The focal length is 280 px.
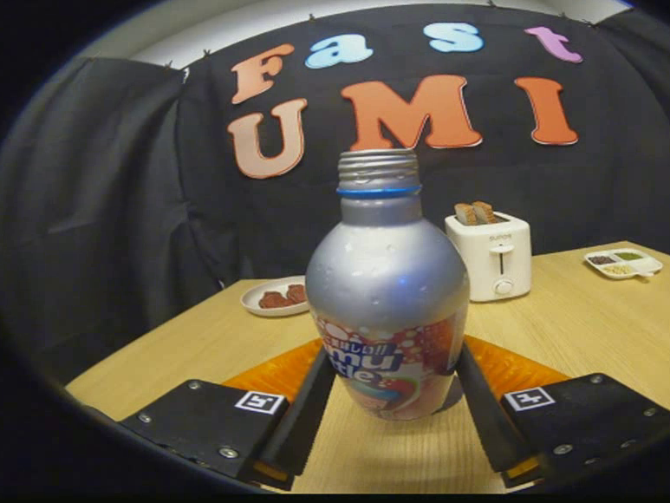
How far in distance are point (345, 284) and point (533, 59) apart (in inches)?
37.09

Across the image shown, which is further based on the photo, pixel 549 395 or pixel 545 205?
pixel 545 205

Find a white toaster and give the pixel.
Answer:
[489, 259]

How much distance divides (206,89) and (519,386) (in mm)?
1234

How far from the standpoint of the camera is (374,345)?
0.10 m

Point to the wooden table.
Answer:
(647, 333)

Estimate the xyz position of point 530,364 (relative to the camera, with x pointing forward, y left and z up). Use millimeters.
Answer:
(88, -78, -56)

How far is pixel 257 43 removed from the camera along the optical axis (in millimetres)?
738

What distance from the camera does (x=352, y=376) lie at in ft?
0.38

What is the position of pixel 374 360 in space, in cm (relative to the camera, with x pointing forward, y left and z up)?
(10.2, -1.4, -4.8)

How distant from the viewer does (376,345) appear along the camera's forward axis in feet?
0.32

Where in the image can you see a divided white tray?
[622, 264]

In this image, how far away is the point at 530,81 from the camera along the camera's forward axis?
51.4 cm

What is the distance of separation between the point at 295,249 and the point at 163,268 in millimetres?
545

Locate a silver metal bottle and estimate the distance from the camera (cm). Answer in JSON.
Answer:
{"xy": [387, 281], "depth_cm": 9.1}

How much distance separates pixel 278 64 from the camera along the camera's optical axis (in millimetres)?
740

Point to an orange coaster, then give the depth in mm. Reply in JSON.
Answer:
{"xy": [517, 368], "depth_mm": 89}

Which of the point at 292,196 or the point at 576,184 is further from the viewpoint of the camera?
the point at 292,196

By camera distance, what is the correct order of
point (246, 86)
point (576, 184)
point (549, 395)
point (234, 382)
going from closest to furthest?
point (549, 395)
point (234, 382)
point (576, 184)
point (246, 86)

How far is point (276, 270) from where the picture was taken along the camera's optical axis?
951 mm

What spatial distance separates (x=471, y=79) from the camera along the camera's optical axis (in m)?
0.57

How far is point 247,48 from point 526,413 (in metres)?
1.22
